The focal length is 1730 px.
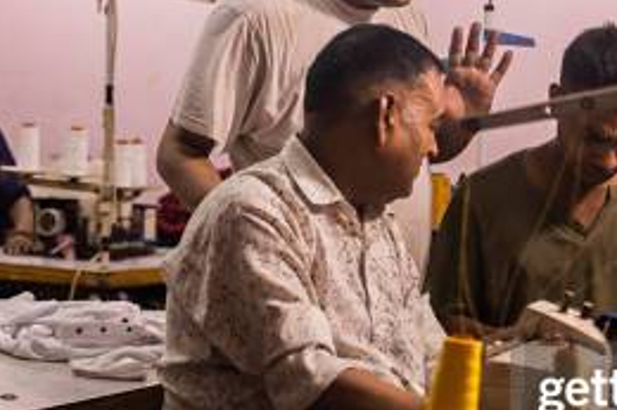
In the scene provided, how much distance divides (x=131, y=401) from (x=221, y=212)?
2.53 feet

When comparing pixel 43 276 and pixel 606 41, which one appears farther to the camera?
pixel 43 276

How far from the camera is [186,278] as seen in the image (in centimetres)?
279

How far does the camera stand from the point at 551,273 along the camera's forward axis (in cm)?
334

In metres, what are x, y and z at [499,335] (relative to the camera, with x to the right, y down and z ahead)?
(0.30, 0.20, 2.69)

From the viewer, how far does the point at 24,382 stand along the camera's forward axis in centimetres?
342

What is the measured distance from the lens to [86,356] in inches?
142

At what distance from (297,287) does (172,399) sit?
12.8 inches

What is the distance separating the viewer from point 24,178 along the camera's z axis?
6.05 meters

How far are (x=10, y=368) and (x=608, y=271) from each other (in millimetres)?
1239

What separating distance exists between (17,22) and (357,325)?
18.3 ft

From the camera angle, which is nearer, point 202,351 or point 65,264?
point 202,351

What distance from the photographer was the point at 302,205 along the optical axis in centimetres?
278

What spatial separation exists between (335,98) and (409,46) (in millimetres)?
147

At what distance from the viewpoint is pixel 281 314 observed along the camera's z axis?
8.61 ft

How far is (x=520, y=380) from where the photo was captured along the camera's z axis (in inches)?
89.8

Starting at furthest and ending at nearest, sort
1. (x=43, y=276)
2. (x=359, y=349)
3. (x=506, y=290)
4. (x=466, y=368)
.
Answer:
1. (x=43, y=276)
2. (x=506, y=290)
3. (x=359, y=349)
4. (x=466, y=368)

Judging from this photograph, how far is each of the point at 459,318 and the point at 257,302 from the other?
0.69m

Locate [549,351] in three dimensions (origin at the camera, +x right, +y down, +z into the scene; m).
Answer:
(0.33, 0.20, 2.36)

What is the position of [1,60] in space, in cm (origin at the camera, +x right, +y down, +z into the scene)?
(-143, -67, 814)

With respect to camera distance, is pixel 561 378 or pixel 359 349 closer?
pixel 561 378

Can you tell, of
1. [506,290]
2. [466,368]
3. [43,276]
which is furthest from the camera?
[43,276]

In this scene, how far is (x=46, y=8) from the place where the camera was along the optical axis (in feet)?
26.4
